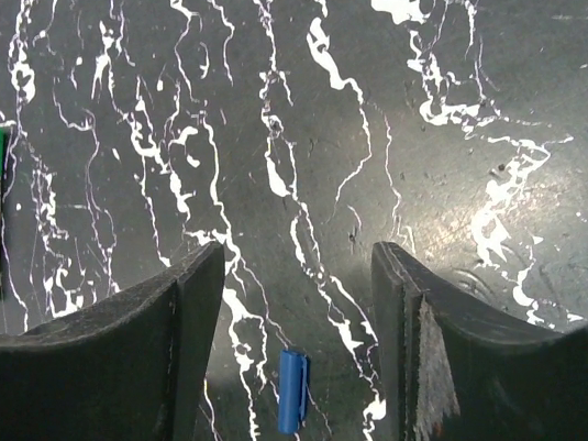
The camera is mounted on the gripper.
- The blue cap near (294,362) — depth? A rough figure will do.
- 0.23 m
